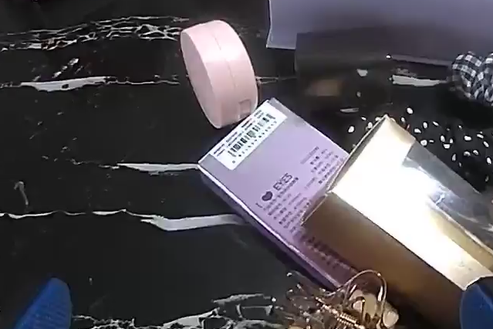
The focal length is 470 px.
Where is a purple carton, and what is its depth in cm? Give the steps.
Position in the image: (275, 170)
Edges: (261, 233), (337, 145)
Apparent span = √((337 - 261)² + (233 - 145)²) = 116 px
True span ≈ 5.3 cm
Distance from the camera = focal length × true span / apparent span = 470 × 5.3 / 116 = 21.5 cm
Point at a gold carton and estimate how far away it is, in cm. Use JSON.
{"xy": [425, 228], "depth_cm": 14.4}
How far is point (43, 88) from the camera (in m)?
0.266
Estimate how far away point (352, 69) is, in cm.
20.8
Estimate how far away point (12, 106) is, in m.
0.260
